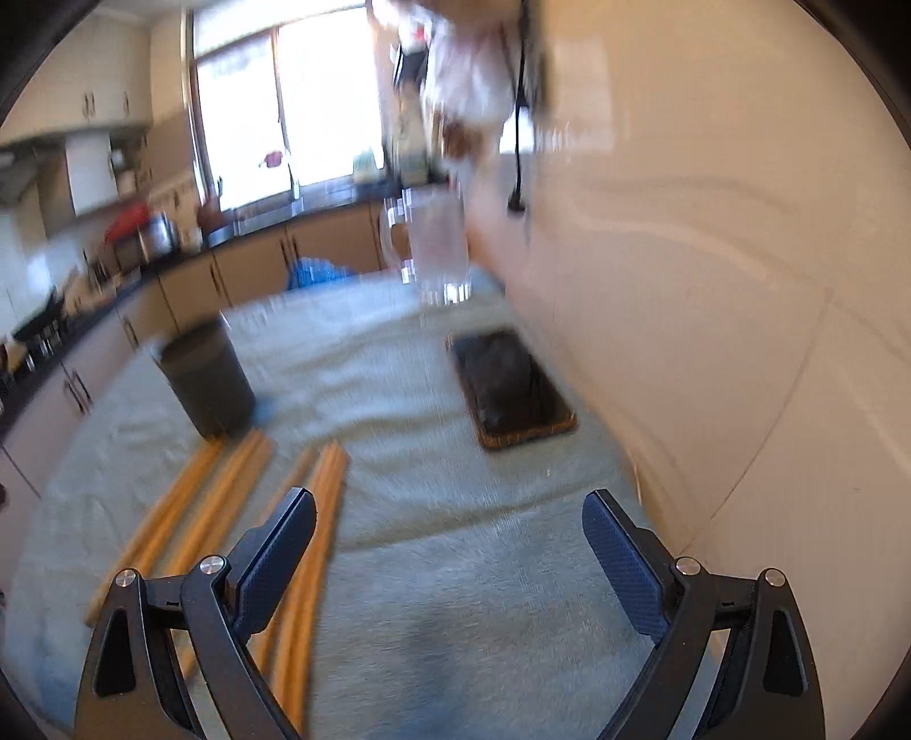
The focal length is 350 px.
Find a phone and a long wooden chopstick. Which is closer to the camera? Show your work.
Phone: at (513, 402), depth ≈ 28.5 cm
Long wooden chopstick: at (175, 499), depth ≈ 22.6 cm
Comparison: 22.6 < 28.5
Closer to the camera: long wooden chopstick
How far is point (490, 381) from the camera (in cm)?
31.1
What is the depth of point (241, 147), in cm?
138.5
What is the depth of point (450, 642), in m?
0.148
